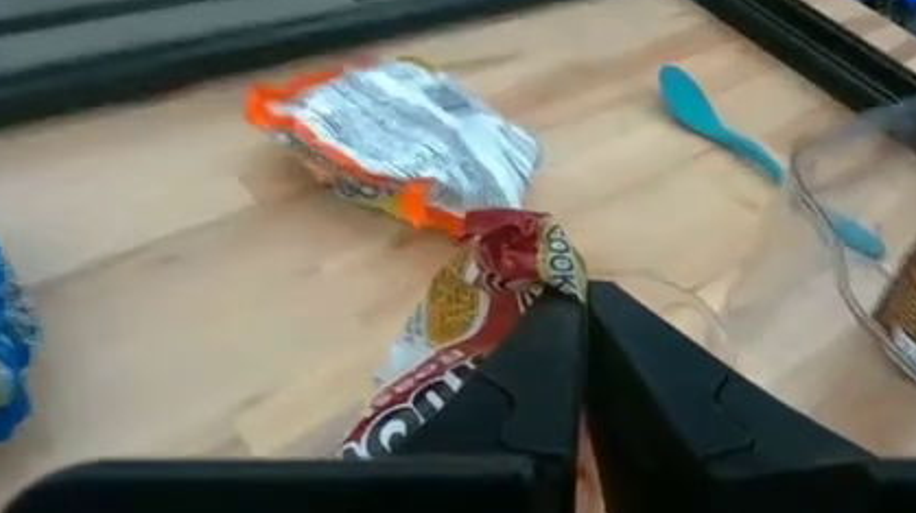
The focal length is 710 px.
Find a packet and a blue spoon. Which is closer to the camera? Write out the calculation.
Packet: pixel (398, 140), depth ≈ 33.1 cm
Blue spoon: pixel (685, 99), depth ≈ 47.3 cm
Comparison: 33.1 < 47.3
Closer to the camera: packet
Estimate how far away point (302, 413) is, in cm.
26.7
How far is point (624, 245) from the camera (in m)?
0.374
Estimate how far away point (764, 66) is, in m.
0.553
